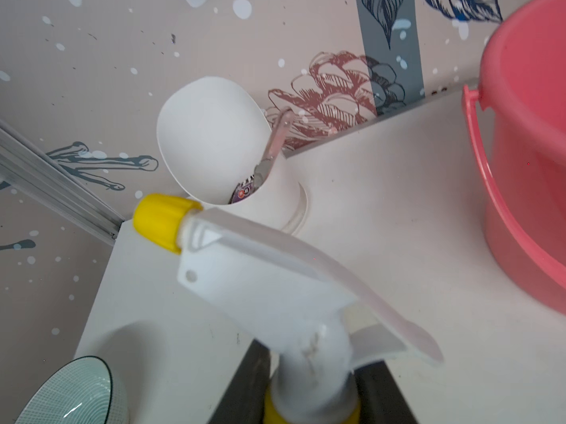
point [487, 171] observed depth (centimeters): 15.3
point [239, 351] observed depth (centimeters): 30.8
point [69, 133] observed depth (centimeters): 45.5
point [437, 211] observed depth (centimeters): 29.9
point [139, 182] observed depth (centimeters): 53.2
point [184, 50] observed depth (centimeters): 38.5
